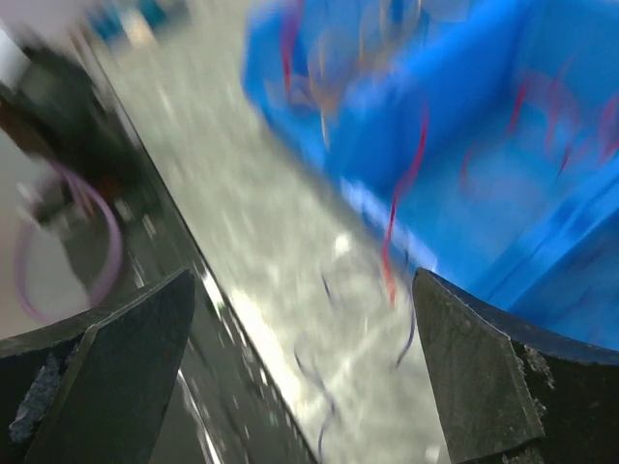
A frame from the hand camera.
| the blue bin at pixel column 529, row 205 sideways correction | right 18.9 centimetres |
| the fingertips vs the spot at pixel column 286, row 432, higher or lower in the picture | higher |
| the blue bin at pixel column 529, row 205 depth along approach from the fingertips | 14.8 centimetres |
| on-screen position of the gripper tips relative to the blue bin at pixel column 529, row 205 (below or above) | below |
